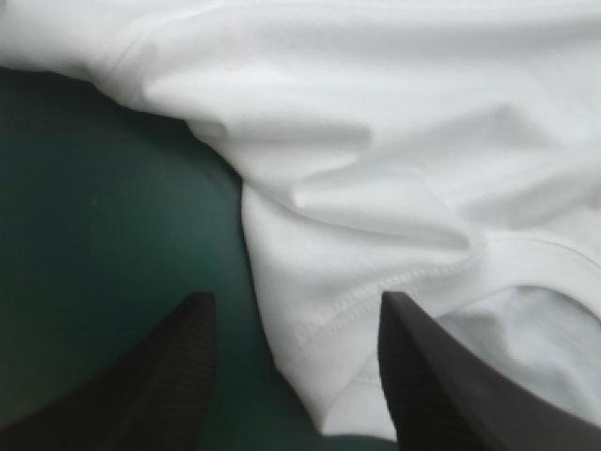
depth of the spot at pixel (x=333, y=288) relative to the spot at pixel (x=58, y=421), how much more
106 millimetres
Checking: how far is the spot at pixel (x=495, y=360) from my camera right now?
191 millimetres
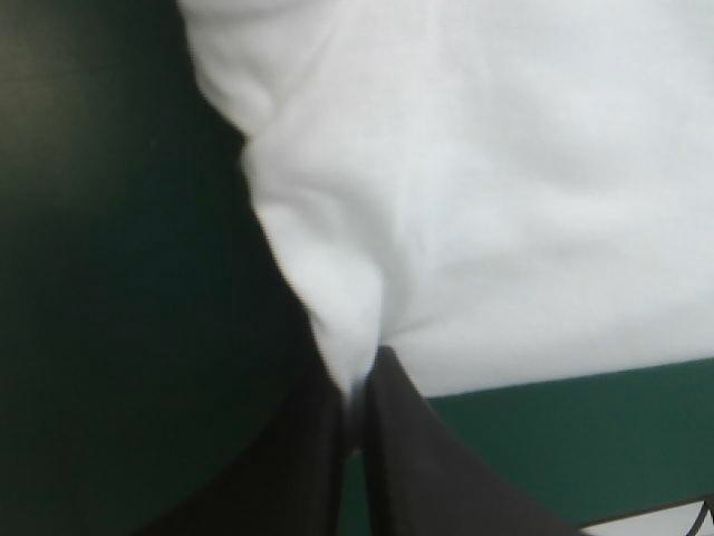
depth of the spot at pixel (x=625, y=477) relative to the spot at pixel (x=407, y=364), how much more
31 millimetres
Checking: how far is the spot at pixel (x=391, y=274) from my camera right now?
110 millimetres
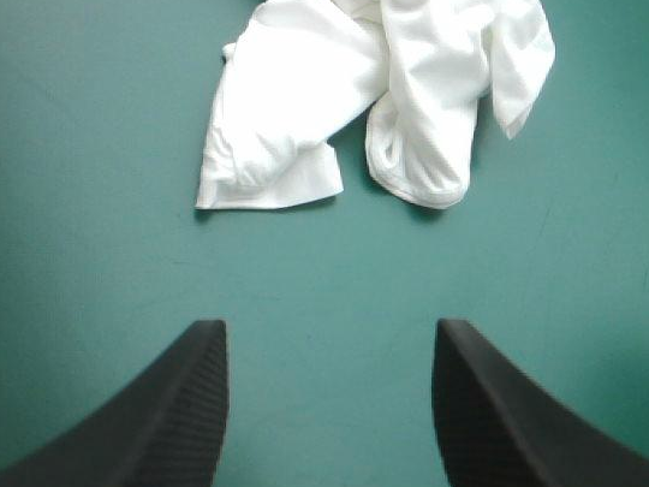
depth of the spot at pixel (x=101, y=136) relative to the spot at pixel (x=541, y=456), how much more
213 millimetres
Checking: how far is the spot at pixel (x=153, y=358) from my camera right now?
257 millimetres
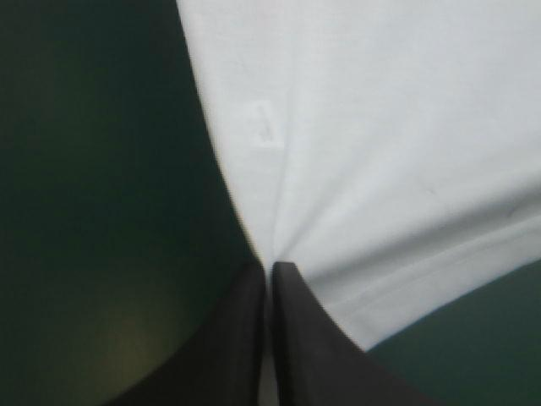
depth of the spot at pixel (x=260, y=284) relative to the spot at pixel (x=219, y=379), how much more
36 millimetres
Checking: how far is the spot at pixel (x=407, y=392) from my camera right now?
61 millimetres
